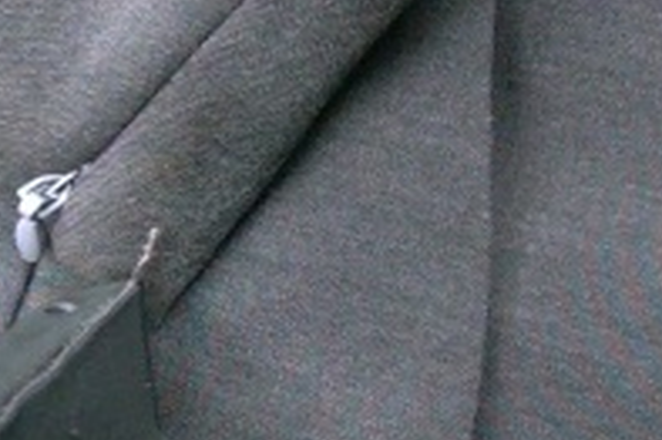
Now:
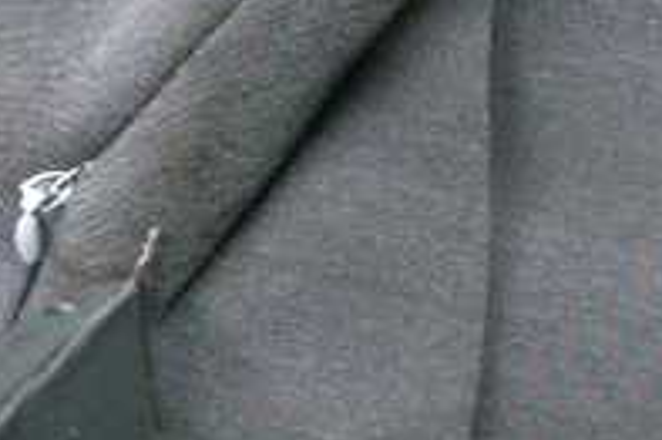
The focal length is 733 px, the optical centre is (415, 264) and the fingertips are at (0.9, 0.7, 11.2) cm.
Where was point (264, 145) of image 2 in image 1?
[129, 394]
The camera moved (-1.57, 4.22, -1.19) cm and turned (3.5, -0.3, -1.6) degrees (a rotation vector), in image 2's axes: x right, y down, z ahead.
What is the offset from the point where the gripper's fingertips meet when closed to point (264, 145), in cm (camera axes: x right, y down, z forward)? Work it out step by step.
Match in image 1: (129, 394)
Lens distortion: small
With the camera's turn undone = (129, 394) rotated by (-3.5, 0.3, 1.6) degrees = (126, 432)
Parallax in y = 432 - 145 = 287 px
Pixels from centre = 432 - 264 = 168 px
Depth = (focal length * move down - pixels from centre * move ahead) / parallax = (733 * 4.22 - 168 * (-1.19)) / 287 = (3093.26 - (-199.92)) / 287 = 3293.18 / 287 = 11.5 cm
Right of the camera = (x - centre x) * depth / focal length = (264 - 415) * 11.5 / 733 = -2.4 cm
Down from the camera = (y - centre y) * depth / focal length = (145 - 264) * 11.5 / 733 = -1.9 cm
Offset = (right, down, depth) - fingertips = (-2.4, -1.9, 11.5) - (0.9, 0.7, 11.2) = (-3.3, -2.6, 0.3) cm
Is that point where the fingertips would close? no
